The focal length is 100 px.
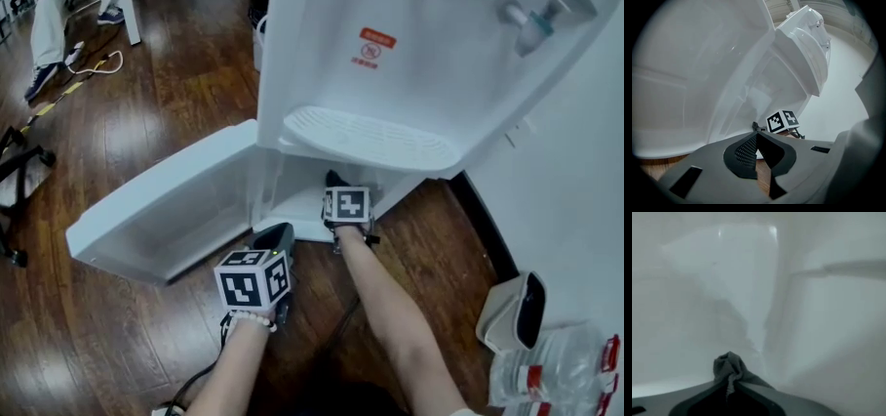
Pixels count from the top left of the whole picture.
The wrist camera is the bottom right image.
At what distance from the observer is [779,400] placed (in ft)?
0.20

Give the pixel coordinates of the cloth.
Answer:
(730, 366)

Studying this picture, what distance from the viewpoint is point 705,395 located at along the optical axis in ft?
0.17

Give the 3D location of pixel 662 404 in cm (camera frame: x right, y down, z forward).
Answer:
(-5.8, 5.7, 2.4)

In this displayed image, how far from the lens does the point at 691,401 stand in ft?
0.13

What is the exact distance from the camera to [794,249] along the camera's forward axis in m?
0.11

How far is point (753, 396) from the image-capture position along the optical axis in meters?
0.06

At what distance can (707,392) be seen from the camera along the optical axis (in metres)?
0.06

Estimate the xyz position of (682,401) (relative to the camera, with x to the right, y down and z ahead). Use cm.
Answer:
(-4.9, 6.0, 3.5)

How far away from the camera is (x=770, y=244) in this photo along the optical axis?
0.12 meters

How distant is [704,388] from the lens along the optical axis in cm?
6.2
